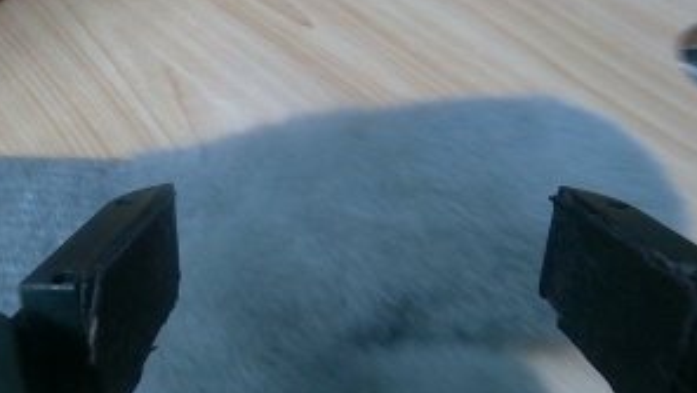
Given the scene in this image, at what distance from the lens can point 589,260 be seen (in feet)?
0.290

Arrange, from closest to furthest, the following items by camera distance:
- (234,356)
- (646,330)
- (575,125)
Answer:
1. (646,330)
2. (234,356)
3. (575,125)

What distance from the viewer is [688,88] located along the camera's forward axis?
20.8 centimetres

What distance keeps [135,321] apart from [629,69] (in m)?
0.209

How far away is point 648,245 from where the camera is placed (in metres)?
0.077

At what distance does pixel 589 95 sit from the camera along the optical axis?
0.670ft

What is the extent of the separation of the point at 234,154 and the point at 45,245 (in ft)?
0.225

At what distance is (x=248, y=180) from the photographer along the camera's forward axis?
174 millimetres

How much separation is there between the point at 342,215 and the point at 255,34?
98mm

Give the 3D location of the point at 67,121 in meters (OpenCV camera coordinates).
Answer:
(-0.108, -0.029, 0.188)

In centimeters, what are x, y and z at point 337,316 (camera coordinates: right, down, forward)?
(-0.3, 3.2, 13.9)

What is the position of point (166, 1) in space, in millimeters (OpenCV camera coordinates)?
(-81, -87, 221)

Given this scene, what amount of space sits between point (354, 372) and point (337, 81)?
4.53 inches

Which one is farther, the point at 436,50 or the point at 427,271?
the point at 436,50

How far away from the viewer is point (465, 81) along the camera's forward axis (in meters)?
0.205

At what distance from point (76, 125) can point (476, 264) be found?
0.500 feet

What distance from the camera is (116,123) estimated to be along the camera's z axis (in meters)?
0.189

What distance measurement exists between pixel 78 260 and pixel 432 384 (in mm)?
96

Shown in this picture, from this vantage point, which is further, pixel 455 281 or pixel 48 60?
pixel 48 60

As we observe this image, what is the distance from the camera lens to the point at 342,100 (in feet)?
0.650

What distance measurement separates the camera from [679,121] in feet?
0.655

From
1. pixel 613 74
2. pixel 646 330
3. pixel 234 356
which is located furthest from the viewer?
pixel 613 74
